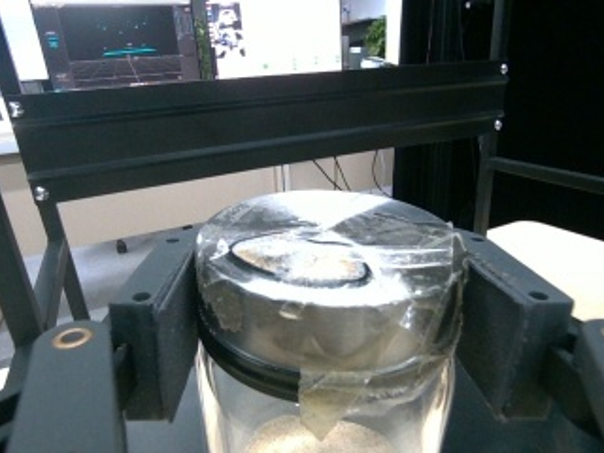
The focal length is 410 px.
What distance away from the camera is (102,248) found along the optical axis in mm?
2221

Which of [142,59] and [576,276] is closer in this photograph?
[576,276]

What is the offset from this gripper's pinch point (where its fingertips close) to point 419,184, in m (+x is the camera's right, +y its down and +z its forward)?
(0.412, -0.159, 1.358)

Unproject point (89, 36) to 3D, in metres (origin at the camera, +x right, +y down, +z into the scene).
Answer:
(-0.864, -0.771, 1.626)

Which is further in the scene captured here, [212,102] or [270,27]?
[270,27]

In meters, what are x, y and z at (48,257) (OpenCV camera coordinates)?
(-0.148, 0.018, 0.232)

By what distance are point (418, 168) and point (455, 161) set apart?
0.439 ft

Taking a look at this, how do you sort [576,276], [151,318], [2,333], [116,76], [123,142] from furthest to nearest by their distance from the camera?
1. [116,76]
2. [2,333]
3. [576,276]
4. [123,142]
5. [151,318]

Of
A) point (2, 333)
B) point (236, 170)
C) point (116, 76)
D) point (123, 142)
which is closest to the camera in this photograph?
point (123, 142)

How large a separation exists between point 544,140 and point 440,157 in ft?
1.024

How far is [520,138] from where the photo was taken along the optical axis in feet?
4.150

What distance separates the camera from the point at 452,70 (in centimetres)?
35.4

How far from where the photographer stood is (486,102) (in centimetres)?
38.2

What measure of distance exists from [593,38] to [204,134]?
1.163 meters

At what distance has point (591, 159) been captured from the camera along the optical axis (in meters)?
1.090

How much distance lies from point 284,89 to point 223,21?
1.708 metres

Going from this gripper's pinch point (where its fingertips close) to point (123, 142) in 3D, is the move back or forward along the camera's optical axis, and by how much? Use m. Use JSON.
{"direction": "forward", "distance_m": 0.141}

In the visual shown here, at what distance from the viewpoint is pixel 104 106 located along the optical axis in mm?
244

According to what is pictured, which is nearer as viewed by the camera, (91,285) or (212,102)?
(212,102)

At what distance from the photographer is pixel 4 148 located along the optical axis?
3.978 ft

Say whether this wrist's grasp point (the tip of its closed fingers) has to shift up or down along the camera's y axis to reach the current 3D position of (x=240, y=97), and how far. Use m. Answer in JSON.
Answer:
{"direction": "up", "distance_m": 0.096}

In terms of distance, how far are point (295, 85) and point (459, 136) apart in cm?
17.4

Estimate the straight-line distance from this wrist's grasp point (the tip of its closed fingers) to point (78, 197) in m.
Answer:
0.205

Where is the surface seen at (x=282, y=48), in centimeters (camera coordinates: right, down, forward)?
(-9.5, -83.8, 191.7)

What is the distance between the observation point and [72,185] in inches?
9.84

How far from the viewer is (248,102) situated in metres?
0.284

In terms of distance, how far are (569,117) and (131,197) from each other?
4.508ft
